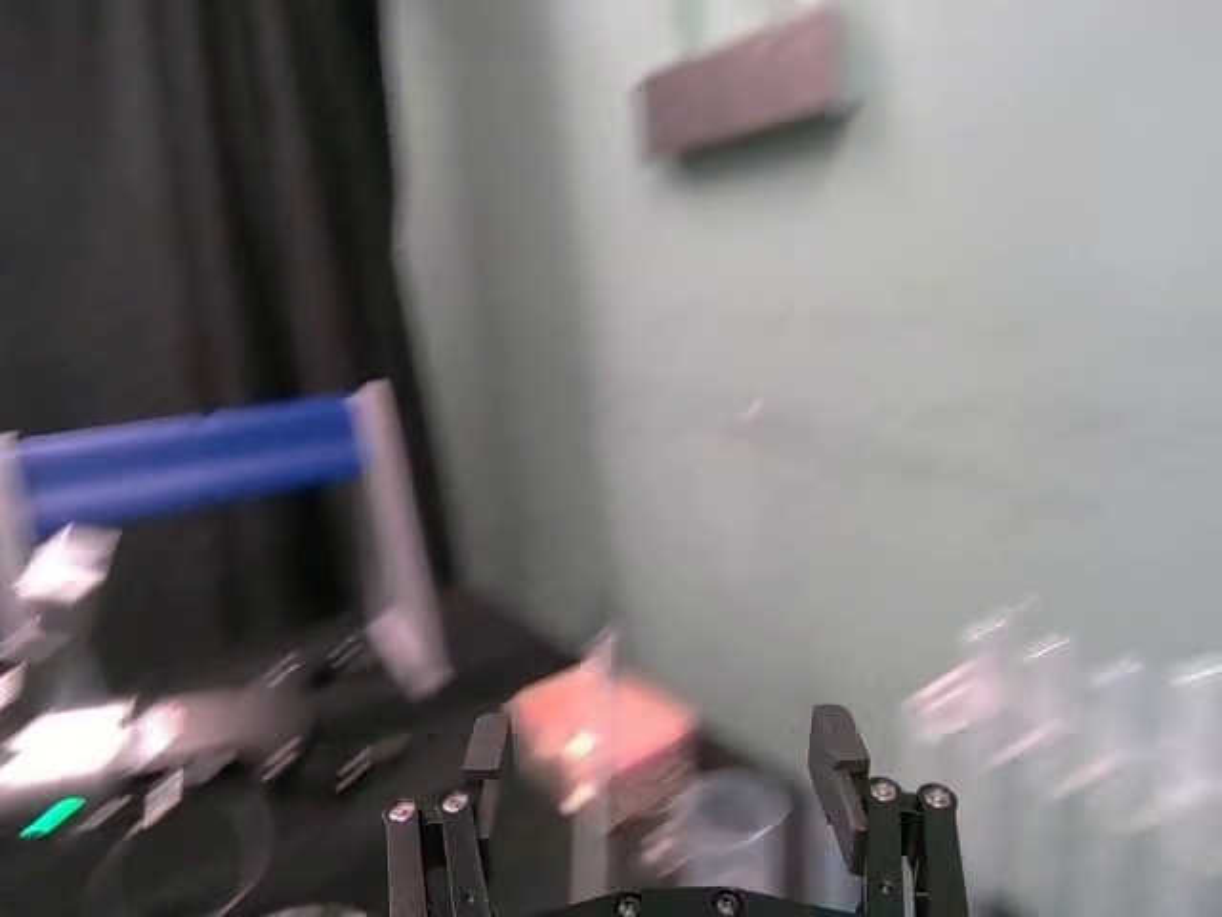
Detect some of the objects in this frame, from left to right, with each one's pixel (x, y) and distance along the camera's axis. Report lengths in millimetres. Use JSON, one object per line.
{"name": "blue roll", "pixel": [121, 474], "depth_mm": 584}
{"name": "black curtain", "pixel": [195, 195], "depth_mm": 1044}
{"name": "pink box", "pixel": [575, 732], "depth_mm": 536}
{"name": "clear plastic cup", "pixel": [730, 822], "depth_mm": 453}

